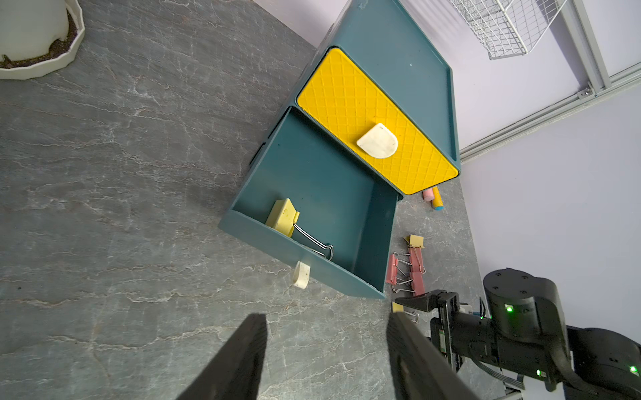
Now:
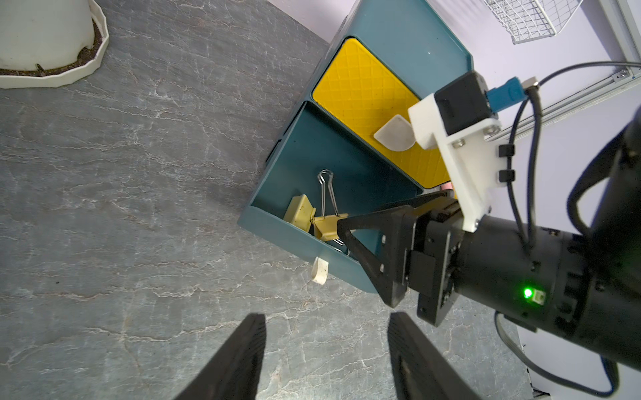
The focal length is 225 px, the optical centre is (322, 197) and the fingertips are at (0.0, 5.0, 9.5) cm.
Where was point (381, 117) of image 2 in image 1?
[363, 125]
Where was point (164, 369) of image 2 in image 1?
[137, 378]
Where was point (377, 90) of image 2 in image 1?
[360, 99]
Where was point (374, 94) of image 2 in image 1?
[357, 103]
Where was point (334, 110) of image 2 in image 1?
[319, 116]
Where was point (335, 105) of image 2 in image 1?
[320, 111]
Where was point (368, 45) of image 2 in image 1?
[351, 56]
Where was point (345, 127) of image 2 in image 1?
[329, 133]
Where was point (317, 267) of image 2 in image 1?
[298, 271]
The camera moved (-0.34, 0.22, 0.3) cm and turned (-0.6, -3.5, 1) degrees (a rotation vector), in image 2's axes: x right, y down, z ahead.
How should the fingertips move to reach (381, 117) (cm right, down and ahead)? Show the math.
In image 1: (363, 125)
Lens distortion: small
Corrected for the turn = (363, 125) rotated by (0.6, 3.5, -1) degrees = (376, 121)
Shift in x = 376 − 381 = -5 px, too small to triangulate
Estimated depth ≈ 22.4 cm
Right of the camera ≈ 5.8 cm
Down from the camera ≈ -7.4 cm
Offset = (right, down, depth) − fingertips = (5.8, -7.4, 22.4) − (0.0, 5.0, 9.5) = (5.8, -12.4, 12.9) cm
Is that point where the fingertips would close? no
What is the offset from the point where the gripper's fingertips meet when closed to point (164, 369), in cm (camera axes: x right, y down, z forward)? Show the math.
In image 1: (137, 378)
Lens distortion: small
Corrected for the turn = (137, 378) rotated by (0.6, 3.5, -1) degrees = (163, 369)
Shift in x = 163 − 164 = -1 px, too small to triangulate
Estimated depth ≈ 22.4 cm
Right of the camera ≈ -15.9 cm
Down from the camera ≈ 16.1 cm
Offset = (right, down, depth) − fingertips = (-15.9, 16.1, 22.4) − (0.0, 5.0, 9.5) = (-15.9, 11.1, 12.9) cm
Is that point where the fingertips would close? no
